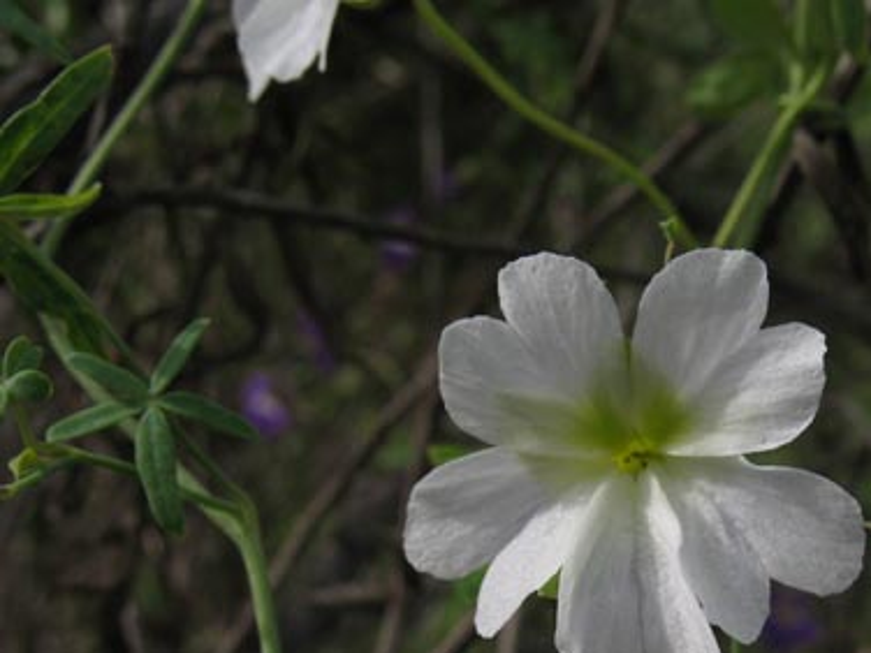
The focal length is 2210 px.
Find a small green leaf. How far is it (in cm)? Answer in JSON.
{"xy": [158, 471], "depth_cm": 21.3}
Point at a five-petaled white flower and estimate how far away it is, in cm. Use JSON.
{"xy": [635, 468], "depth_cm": 21.9}
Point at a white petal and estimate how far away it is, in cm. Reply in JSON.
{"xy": [603, 605], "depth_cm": 20.8}
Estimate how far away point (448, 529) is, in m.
0.209
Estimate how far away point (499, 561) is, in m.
0.209
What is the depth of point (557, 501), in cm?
21.6
